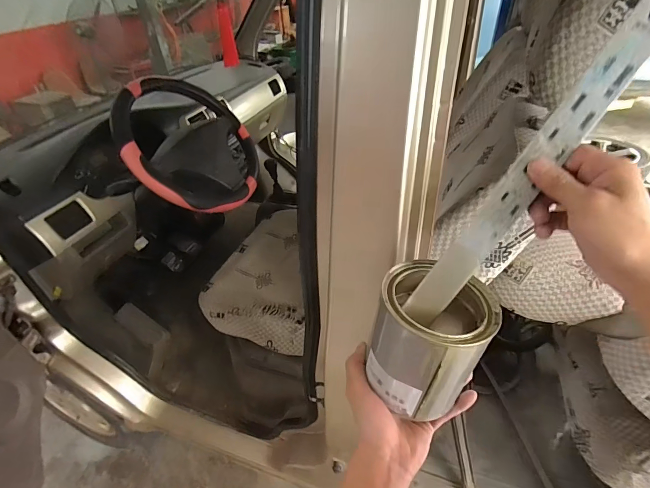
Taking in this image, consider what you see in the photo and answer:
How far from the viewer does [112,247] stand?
1.002 metres

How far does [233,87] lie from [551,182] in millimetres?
1534

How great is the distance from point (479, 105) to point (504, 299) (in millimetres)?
625

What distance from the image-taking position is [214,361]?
121.0cm

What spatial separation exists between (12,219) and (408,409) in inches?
39.08

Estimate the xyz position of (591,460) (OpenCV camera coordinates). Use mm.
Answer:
(491, 400, 649)

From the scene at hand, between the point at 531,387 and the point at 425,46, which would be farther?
the point at 531,387

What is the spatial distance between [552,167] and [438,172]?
0.330 feet

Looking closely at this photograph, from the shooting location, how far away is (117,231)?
3.238ft

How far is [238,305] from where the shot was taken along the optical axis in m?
0.916

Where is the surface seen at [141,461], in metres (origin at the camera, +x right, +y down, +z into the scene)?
(-0.758, 0.897, 1.434)

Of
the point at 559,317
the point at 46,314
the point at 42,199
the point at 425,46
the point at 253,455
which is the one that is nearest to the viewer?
the point at 425,46

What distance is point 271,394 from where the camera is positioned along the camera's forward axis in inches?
39.67

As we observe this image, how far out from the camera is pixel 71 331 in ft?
3.497

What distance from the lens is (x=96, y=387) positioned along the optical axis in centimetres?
114.5

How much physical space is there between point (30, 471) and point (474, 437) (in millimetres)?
1109

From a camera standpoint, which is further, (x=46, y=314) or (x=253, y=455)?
(x=253, y=455)

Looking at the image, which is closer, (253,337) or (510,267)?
(510,267)

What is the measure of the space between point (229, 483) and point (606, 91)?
1.562 meters

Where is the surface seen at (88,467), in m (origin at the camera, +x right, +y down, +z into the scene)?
(-0.968, 0.915, 1.422)

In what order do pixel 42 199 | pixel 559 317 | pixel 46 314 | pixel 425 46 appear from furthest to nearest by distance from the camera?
pixel 46 314 > pixel 42 199 > pixel 559 317 > pixel 425 46

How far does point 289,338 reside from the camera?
0.878m

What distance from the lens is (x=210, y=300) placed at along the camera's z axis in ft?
3.076
